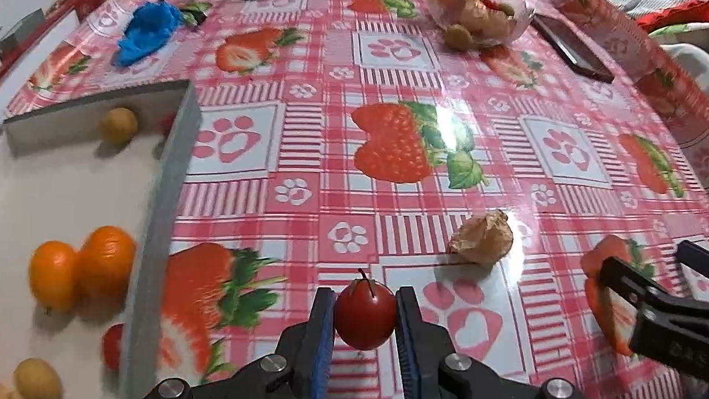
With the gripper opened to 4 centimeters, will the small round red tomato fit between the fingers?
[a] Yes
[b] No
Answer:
a
